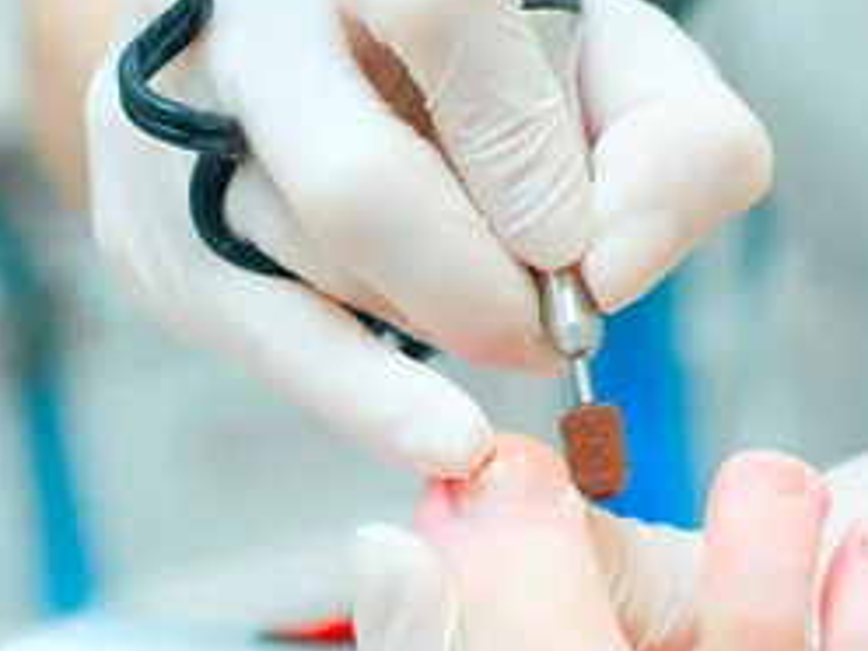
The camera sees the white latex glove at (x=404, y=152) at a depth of 44.3 cm.
